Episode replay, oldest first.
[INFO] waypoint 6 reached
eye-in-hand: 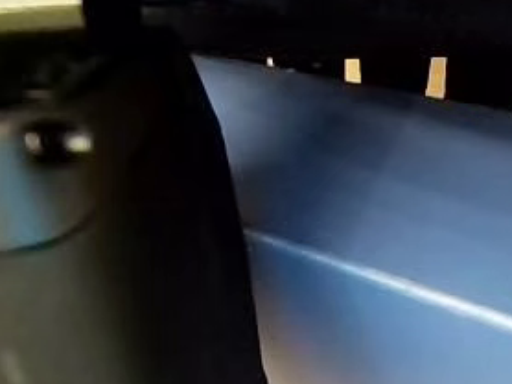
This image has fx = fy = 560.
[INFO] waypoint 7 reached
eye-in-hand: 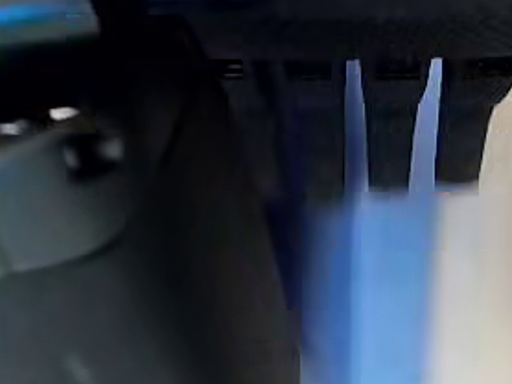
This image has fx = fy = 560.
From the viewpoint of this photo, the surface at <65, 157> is 5.1 centimeters away.
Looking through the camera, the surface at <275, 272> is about 7.9 centimeters away.
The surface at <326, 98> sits 11.3 centimeters from the camera.
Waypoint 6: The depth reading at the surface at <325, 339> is 8.9 centimeters.
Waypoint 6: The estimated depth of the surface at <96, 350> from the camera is 5.8 centimeters.
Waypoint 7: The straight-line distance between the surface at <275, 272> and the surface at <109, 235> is 3.1 centimeters.
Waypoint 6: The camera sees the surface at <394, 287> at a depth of 7.2 centimeters.
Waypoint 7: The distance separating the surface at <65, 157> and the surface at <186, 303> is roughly 1.9 centimeters.
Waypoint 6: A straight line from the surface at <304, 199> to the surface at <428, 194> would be 1.8 centimeters long.
